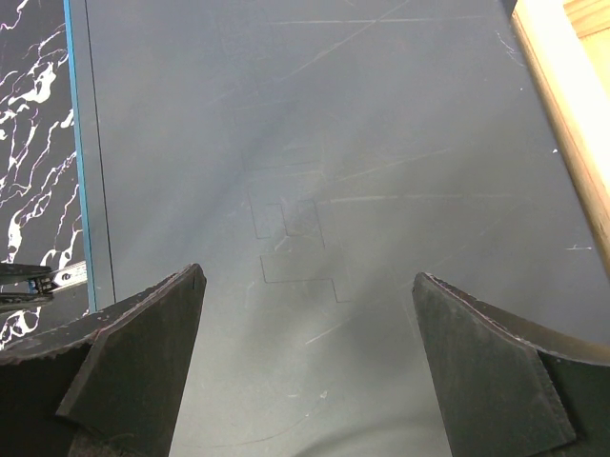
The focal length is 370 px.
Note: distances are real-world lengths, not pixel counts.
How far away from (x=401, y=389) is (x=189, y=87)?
0.745 feet

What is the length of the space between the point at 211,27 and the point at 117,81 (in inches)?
3.10

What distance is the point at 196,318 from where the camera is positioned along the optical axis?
0.141 metres

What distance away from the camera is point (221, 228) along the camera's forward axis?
0.745 feet

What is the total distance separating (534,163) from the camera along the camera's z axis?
0.612 ft

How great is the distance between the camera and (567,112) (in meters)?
0.183

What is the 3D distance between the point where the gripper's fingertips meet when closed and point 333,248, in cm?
6.1

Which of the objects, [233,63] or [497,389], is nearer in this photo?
[497,389]

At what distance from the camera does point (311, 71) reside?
0.228 meters

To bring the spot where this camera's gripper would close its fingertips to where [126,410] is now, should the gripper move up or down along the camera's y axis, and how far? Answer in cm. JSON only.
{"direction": "down", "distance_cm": 2.3}

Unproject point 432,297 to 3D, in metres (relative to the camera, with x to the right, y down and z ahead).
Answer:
(0.042, 0.022, 0.127)

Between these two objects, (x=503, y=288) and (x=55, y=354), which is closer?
(x=55, y=354)

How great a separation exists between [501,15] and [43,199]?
37.1 cm

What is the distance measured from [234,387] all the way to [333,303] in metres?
0.074

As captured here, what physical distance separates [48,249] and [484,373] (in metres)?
0.348

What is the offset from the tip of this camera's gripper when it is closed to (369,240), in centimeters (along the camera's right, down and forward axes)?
(3.5, -1.5, 5.4)

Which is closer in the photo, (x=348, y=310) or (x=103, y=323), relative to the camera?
(x=103, y=323)

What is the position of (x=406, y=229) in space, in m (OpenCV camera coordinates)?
(0.052, -0.001, 0.198)

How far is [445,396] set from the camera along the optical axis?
11.3cm

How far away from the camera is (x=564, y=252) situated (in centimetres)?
17.7

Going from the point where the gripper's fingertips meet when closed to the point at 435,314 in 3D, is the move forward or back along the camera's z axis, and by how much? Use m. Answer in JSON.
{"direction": "back", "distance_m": 0.026}

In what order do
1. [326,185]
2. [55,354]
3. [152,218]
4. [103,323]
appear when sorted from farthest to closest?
[152,218] → [326,185] → [103,323] → [55,354]

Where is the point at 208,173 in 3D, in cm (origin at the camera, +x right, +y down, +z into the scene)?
(-6.3, -3.7, 23.5)

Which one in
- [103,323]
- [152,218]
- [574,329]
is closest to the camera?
[103,323]

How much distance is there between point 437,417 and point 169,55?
278 millimetres

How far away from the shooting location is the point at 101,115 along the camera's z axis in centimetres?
26.5

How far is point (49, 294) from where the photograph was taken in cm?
26.2
